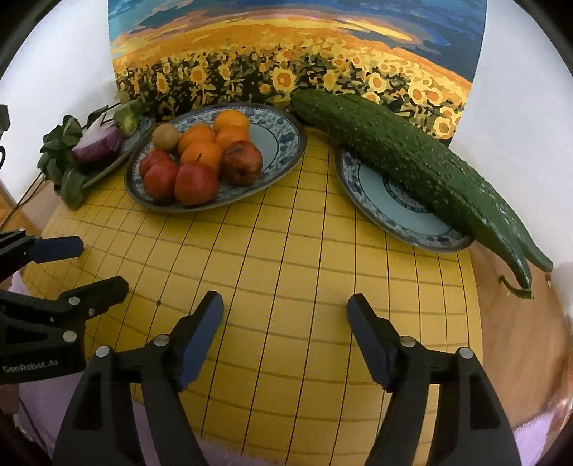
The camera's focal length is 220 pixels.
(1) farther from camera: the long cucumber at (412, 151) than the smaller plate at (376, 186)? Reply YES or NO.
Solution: NO.
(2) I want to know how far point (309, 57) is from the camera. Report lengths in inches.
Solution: It's 6.9 inches away.
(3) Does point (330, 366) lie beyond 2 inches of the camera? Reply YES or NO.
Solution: YES.
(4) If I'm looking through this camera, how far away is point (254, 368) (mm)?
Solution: About 103 millimeters.
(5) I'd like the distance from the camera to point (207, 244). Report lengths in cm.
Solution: That's 14.4 centimeters.
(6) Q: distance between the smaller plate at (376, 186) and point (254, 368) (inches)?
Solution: I get 6.4 inches.
